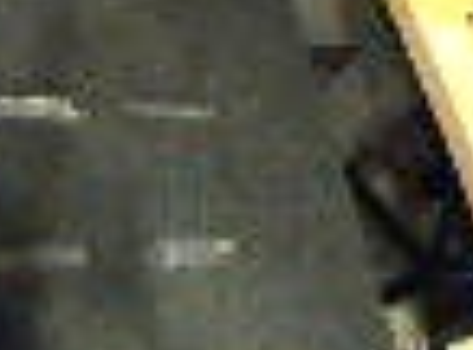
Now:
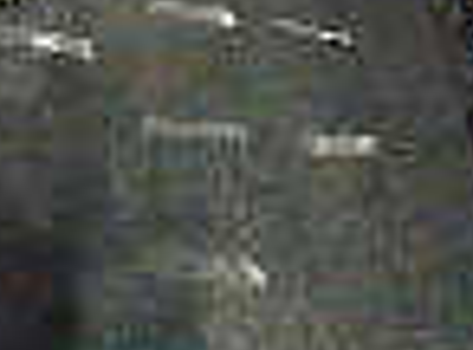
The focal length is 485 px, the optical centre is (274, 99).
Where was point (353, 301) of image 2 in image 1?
out of view
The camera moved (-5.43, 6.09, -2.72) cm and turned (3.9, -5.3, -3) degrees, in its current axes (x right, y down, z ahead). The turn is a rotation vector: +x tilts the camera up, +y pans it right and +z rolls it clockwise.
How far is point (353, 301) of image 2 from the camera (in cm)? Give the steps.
Match in image 1: out of view, so can't triangulate
Depth by eye ≈ 19.8 cm
